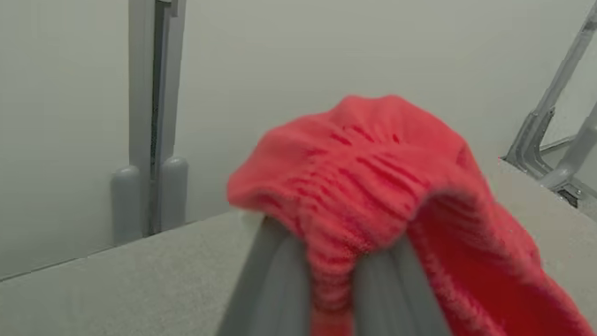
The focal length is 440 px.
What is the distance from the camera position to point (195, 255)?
1.327 ft

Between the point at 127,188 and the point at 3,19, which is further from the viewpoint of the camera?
the point at 127,188

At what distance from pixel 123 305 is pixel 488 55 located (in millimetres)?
821

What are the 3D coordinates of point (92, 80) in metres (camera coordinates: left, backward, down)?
(0.247, -0.538, -0.106)

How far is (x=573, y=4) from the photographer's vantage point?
0.903 m

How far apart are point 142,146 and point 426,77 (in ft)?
1.736

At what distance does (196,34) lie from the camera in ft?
1.845

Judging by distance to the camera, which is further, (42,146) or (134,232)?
(134,232)

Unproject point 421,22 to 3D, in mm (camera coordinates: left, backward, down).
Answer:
(-217, -729, -256)

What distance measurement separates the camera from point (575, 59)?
984 millimetres

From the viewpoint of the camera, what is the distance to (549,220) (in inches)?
20.80

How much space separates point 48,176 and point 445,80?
0.702 metres

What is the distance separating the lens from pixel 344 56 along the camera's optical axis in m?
0.697

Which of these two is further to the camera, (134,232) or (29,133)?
(134,232)

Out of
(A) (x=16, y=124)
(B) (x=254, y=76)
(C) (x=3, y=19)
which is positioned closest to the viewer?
(C) (x=3, y=19)

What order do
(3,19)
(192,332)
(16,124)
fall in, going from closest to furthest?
1. (192,332)
2. (3,19)
3. (16,124)

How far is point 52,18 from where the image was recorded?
474mm

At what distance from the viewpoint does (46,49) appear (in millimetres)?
491

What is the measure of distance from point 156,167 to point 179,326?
1.202 feet

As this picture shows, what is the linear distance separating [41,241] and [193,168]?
0.735 ft

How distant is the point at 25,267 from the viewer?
25.76 inches

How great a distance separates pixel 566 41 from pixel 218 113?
0.876 metres

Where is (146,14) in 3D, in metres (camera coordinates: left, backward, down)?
(0.181, -0.518, -0.183)
